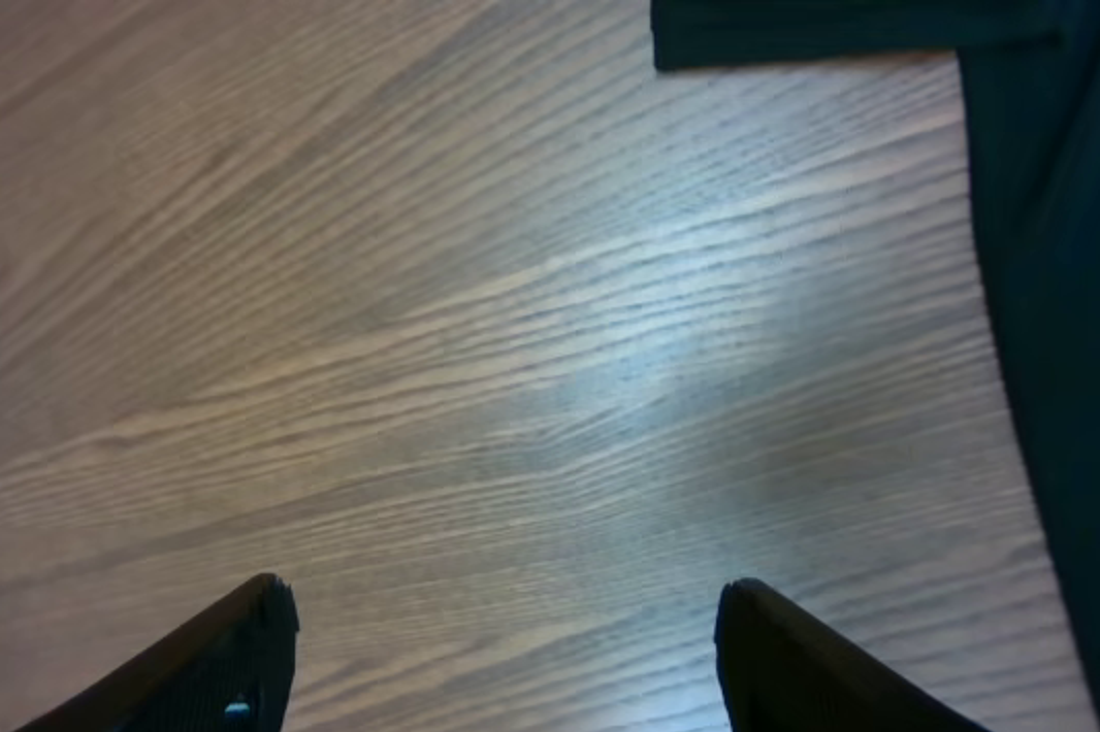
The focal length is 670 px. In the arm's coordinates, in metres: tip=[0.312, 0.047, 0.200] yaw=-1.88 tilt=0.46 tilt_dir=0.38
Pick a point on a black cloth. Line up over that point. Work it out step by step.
Black cloth: pixel (1061, 64)
Spot straight below the gripper: (650, 413)
Gap right in the image ~ 0.139 m
Gap up in the image ~ 0.130 m
Image right, in the arm's axes = (cos(yaw), sin(yaw)) = (cos(-1.88), sin(-1.88)) = (-0.304, -0.953)
Image up, in the arm's axes = (-sin(yaw), cos(yaw)) = (0.953, -0.304)
Move = gap right * image right + gap up * image up = 0.139 * (-0.304, -0.953) + 0.130 * (0.953, -0.304) = (0.082, -0.172) m
Target = tip + move = (0.312, 0.047) + (0.082, -0.172) = (0.394, -0.125) m
Length of the move = sqrt(0.082**2 + (-0.172)**2) = 0.191 m
Lined up before moving (within 0.02 m)? 0.191 >= 0.02, so no
